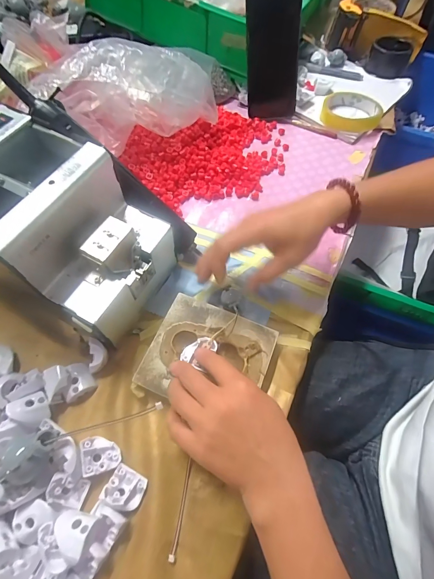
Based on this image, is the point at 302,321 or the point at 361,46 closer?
the point at 302,321

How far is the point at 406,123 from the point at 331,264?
1.026 m

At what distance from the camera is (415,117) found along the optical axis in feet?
3.472

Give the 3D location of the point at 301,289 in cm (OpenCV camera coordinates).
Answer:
(10.0, 0.0, 36.4)

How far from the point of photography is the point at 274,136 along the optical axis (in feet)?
1.643

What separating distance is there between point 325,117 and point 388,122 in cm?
11.5

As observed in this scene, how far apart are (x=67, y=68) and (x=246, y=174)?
0.248 meters

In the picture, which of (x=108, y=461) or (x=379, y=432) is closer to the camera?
(x=108, y=461)

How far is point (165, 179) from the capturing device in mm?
431

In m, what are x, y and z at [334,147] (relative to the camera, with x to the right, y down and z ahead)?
(0.187, -0.226, 0.489)

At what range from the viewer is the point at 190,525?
257 millimetres

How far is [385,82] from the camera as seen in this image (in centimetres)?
58.1

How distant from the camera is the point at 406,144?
772 millimetres

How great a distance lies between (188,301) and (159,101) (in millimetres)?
286

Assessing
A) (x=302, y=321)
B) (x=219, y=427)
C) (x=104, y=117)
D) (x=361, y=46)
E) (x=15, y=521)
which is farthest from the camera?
(x=361, y=46)

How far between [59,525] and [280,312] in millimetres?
273

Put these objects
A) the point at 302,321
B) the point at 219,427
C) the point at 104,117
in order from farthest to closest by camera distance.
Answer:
the point at 104,117 > the point at 302,321 > the point at 219,427

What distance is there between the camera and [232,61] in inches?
21.09

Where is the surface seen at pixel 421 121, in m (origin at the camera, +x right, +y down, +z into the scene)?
(0.709, -0.581, 1.061)

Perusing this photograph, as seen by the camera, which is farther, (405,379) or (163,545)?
(405,379)

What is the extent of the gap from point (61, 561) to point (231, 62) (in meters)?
0.691

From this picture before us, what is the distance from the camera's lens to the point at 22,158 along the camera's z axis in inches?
11.75

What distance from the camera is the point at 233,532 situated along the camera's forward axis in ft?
0.843
